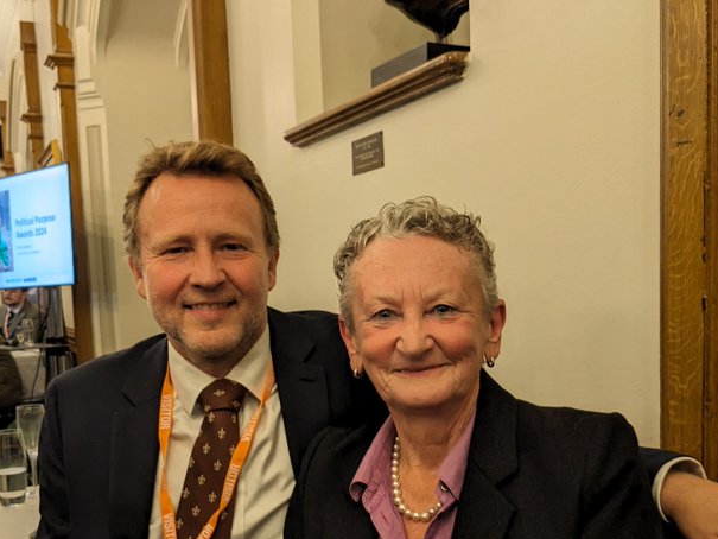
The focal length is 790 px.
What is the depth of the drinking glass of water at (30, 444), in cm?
253.1
